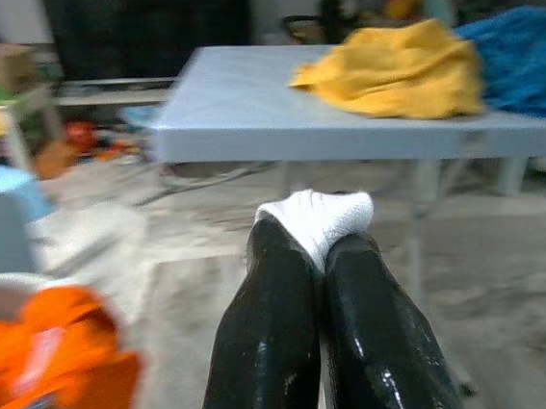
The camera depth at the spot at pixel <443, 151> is 18 inches.
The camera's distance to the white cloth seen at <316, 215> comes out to 3 inches.
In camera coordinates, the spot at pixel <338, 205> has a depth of 3 inches.
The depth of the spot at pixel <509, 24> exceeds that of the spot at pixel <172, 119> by 4 inches.
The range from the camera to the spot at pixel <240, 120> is 18 inches.
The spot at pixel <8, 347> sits 17 inches from the camera.
